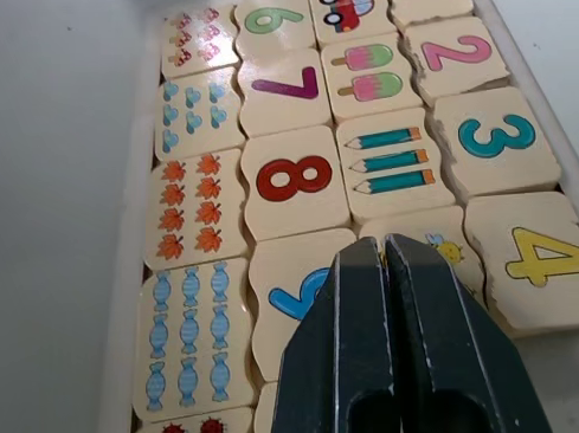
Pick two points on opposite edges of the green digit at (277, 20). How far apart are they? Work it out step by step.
True size ≈ 2.1 cm
Opposite edges: (245, 20), (301, 20)
Apparent size = 301 − 245 = 56 px
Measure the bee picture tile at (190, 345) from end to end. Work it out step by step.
True size ≈ 3.6 cm
Opposite edges: (184, 269), (196, 414)
Apparent size = √((196 − 184)² + (414 − 269)²) = 145 px
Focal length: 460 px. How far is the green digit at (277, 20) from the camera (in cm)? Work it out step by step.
Depth = focal length × true size ÷ apparent size = 460 × 2.1 ÷ 56 = 17.2 cm
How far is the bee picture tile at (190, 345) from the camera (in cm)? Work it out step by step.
Depth = focal length × true size ÷ apparent size = 460 × 3.6 ÷ 145 = 11.4 cm
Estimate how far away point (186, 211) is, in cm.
13.0
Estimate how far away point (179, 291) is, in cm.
11.7
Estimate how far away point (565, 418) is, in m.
0.094
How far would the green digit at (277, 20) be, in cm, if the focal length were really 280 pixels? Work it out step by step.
Depth = focal length × true size ÷ apparent size = 280 × 2.1 ÷ 56 = 10.5 cm
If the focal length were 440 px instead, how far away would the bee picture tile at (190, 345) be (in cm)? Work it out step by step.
Depth = focal length × true size ÷ apparent size = 440 × 3.6 ÷ 145 = 10.9 cm
